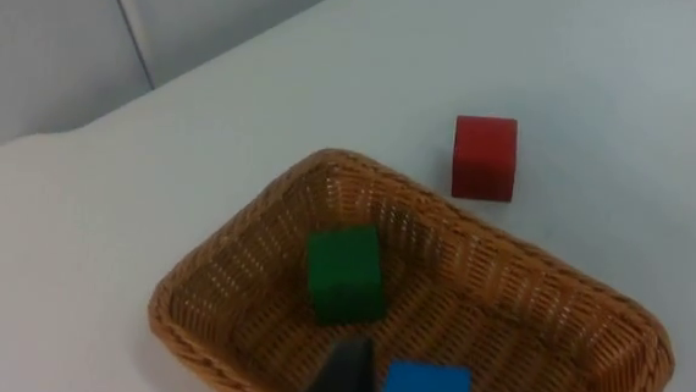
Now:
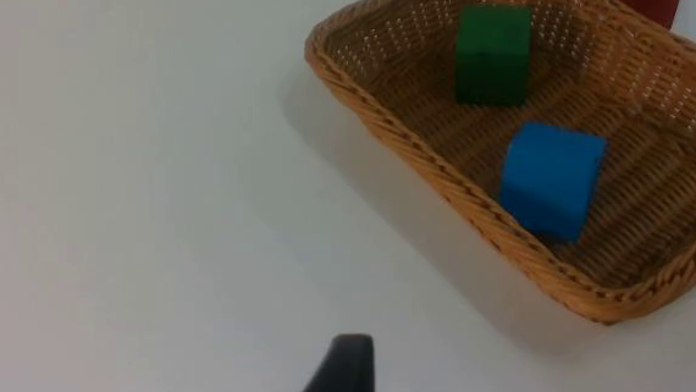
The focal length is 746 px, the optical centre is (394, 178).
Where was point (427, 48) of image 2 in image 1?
[281, 266]
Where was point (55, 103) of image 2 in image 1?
out of view
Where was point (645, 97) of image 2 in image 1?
[499, 294]
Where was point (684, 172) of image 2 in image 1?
[548, 371]
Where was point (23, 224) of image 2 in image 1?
out of view
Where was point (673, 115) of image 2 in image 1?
[528, 311]
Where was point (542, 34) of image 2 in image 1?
[392, 235]
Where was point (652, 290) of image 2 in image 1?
out of view
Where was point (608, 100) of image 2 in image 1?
[466, 297]
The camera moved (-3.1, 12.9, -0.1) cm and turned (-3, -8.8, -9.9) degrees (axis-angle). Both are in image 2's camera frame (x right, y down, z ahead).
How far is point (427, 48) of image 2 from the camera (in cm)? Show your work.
Same point in image 1: (281, 266)
Lens distortion: small
Corrected for the turn = (281, 266) rotated by (3, 8.8, 9.9) degrees = (386, 215)
Shift in y = 215 − 48 = 167 px
Pixels from centre = 215 − 178 = 37 px
Depth = (focal length × move down − pixels from centre × move ahead) / shift = (746 × 12.9 − 37 × (-0.1)) / 167 = (9623.4 − (-3.7)) / 167 = 9627.1 / 167 = 57.6 cm
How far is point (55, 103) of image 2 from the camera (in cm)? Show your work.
Same point in image 1: out of view, so can't triangulate
Estimated depth ≈ 57.3 cm
